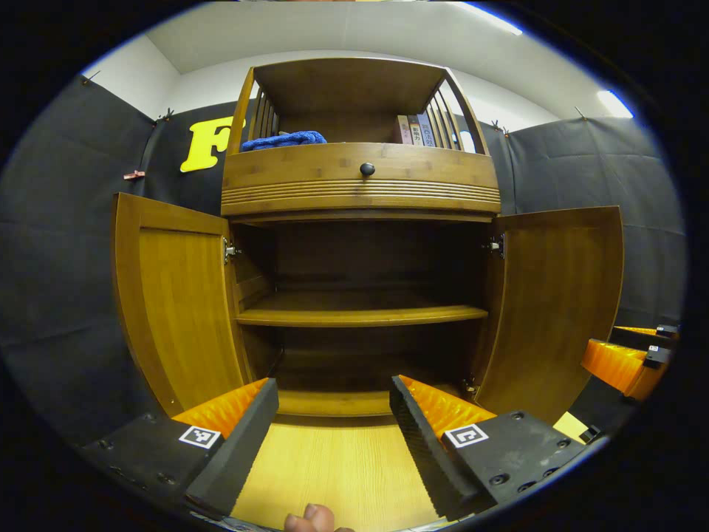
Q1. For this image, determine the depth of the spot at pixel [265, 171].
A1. 39.3 cm

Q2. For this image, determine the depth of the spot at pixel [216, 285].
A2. 36.0 cm

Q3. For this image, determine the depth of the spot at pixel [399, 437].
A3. 46.1 cm

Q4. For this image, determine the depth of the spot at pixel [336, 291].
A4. 73.9 cm

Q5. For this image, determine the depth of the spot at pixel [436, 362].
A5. 73.4 cm

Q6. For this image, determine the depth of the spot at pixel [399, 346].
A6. 84.1 cm

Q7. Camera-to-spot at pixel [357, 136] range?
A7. 78.0 cm

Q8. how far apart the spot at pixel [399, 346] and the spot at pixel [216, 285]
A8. 70.6 cm

